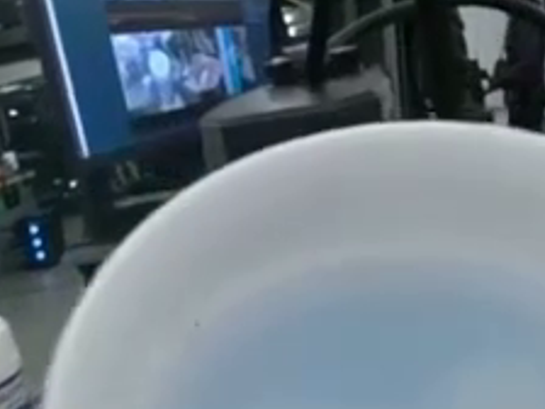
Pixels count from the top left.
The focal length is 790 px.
From where the picture was taken, the point at (190, 35) is about 1.31 m away.
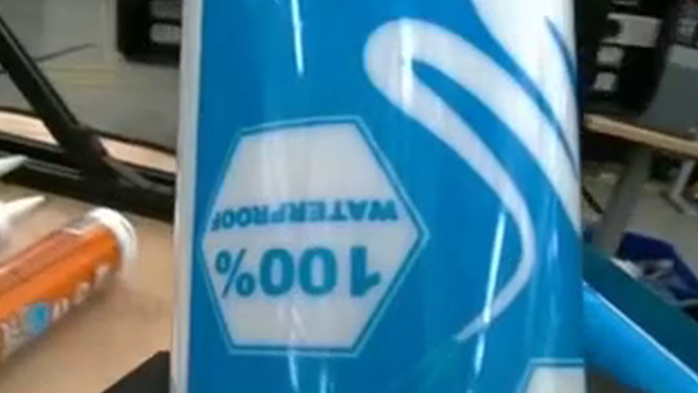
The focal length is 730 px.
From where the picture was taken, the point at (467, 72) is about 0.07 m away.
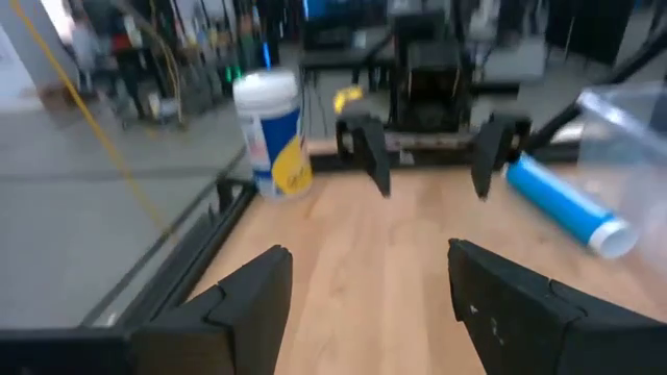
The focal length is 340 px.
From where the picture was taken, the point at (201, 77) is about 4.37 m away.
